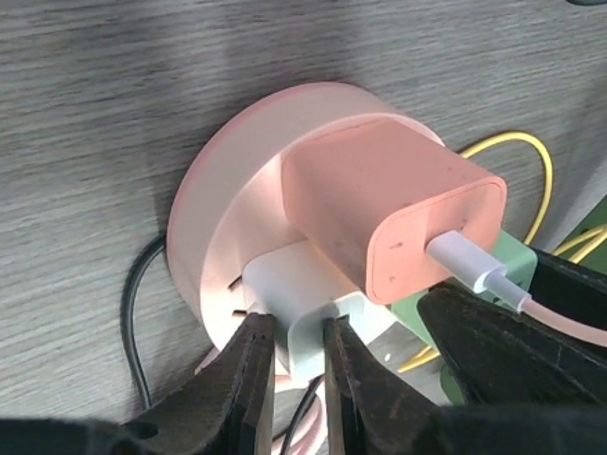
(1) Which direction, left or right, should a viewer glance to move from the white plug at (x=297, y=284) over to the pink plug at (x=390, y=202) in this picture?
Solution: right
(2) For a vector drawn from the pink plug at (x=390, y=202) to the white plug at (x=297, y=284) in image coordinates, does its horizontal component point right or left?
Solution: left
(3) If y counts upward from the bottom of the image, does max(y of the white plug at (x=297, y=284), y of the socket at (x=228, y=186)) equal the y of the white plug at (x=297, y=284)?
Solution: no
